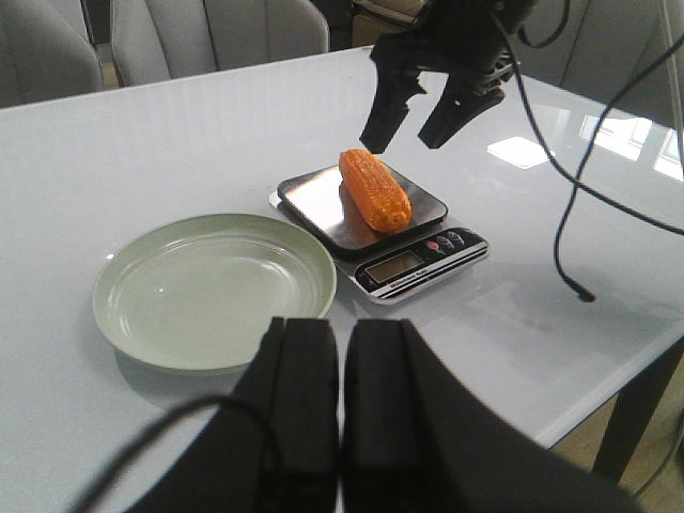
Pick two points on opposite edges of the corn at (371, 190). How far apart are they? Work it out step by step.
Real span ~ 4.4 cm
Opposite edges: (353, 201), (393, 178)
Span in the image = sqrt((393 - 353)**2 + (201 - 178)**2) = 46 px
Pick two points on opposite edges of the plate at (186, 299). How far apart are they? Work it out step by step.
Real span ~ 19.2 cm
Opposite edges: (93, 292), (333, 292)
Span in the image = 333 - 93 = 240 px
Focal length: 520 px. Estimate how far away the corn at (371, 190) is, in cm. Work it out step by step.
Depth = focal length * real span / span in the image = 520 * 4.4 / 46 = 49.7 cm
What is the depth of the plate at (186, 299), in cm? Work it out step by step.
Depth = focal length * real span / span in the image = 520 * 19.2 / 240 = 41.6 cm
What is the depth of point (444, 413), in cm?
7.5
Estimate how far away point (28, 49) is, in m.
0.952
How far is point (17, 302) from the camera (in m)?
0.447
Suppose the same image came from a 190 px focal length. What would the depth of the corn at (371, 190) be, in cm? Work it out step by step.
Depth = focal length * real span / span in the image = 190 * 4.4 / 46 = 18.2 cm
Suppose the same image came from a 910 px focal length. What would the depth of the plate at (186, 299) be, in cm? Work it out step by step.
Depth = focal length * real span / span in the image = 910 * 19.2 / 240 = 72.8 cm
